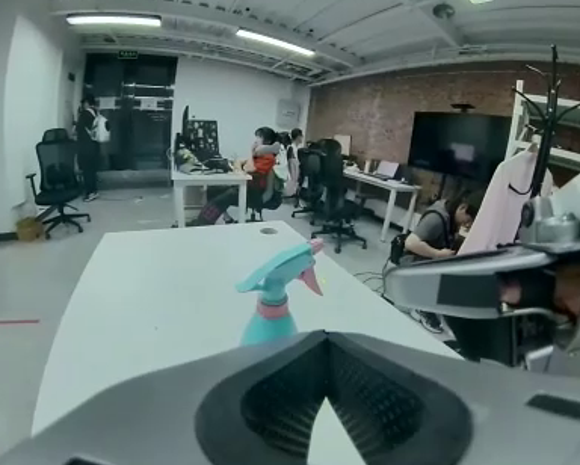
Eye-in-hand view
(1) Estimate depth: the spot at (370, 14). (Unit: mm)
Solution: roughly 2125 mm
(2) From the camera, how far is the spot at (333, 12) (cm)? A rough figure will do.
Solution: roughly 229 cm
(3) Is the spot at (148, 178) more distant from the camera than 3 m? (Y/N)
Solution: Y
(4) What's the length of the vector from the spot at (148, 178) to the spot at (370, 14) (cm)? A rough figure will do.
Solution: roughly 507 cm
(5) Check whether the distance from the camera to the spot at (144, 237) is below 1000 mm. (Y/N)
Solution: Y
